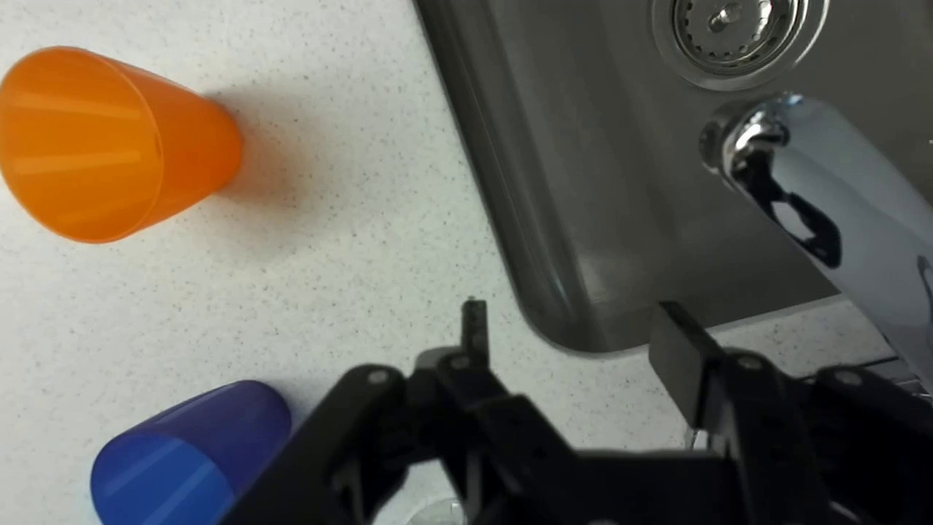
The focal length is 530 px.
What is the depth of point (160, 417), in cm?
26.4
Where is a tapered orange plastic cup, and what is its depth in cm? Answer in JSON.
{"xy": [138, 146], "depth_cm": 28.9}
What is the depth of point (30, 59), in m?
0.21
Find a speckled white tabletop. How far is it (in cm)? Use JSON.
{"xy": [364, 240], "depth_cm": 29.6}
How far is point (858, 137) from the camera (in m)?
0.11
